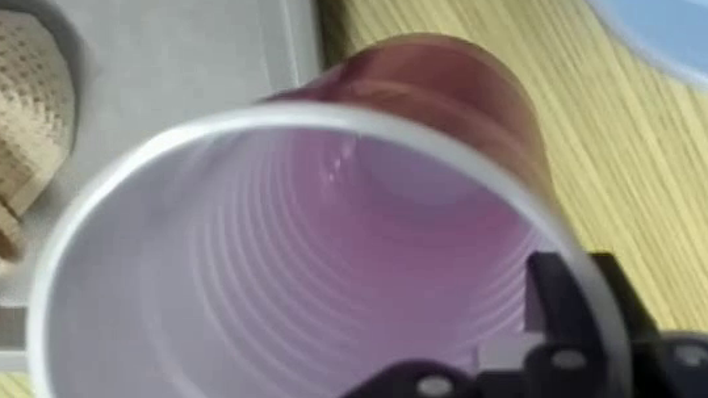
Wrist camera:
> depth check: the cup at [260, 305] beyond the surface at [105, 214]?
yes
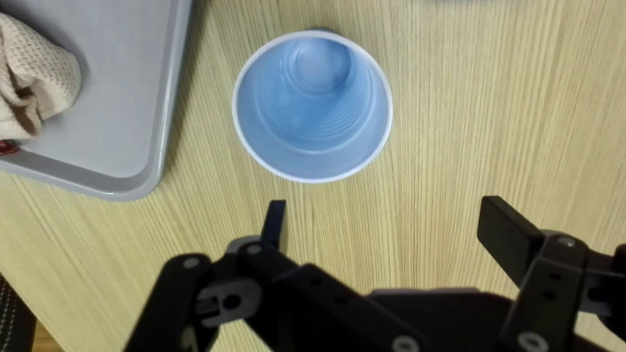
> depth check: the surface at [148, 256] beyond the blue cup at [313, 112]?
yes
